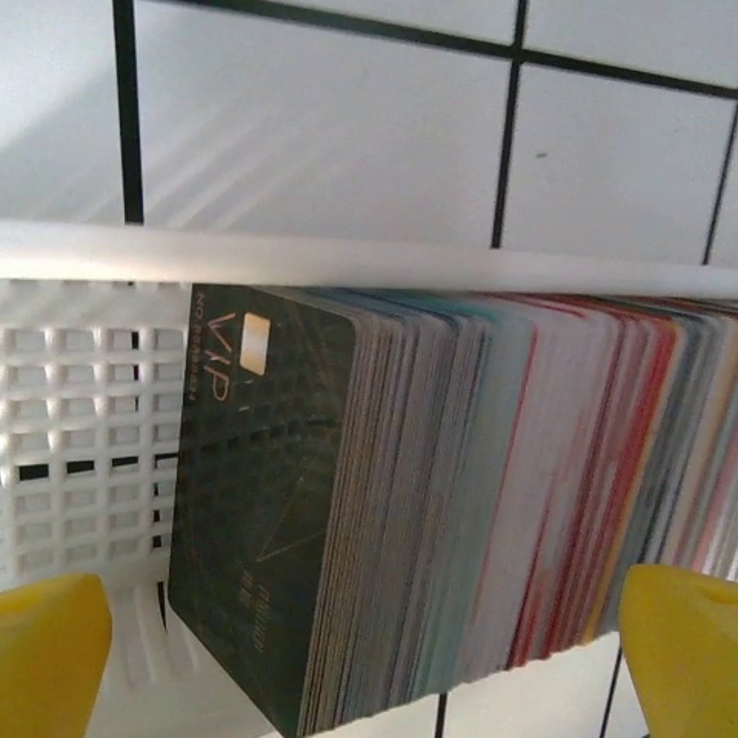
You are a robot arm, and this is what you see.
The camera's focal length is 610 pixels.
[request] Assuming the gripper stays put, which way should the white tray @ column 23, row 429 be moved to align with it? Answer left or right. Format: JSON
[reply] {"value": "right"}
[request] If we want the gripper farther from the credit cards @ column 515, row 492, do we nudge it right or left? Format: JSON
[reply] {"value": "left"}
